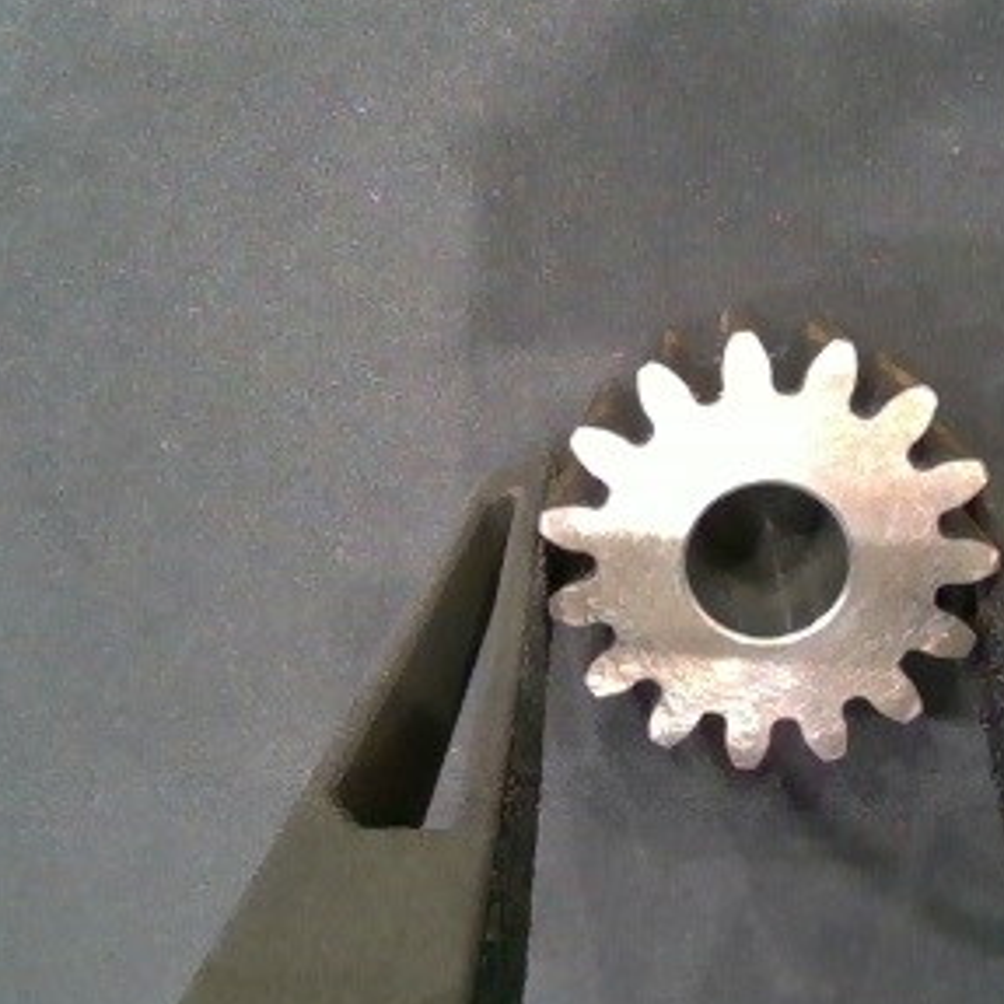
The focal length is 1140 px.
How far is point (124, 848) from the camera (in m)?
0.146
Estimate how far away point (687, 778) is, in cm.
13.9
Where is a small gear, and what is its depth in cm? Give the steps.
Location: (764, 540)
Edge pixels: (740, 333), (791, 722)
Size in the image = √((791 − 740)² + (722 − 333)²) = 392 px
True size ≈ 4.0 cm
Depth = focal length × true size / size in the image = 1140 × 4.0 / 392 = 11.6 cm
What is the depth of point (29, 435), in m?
0.130
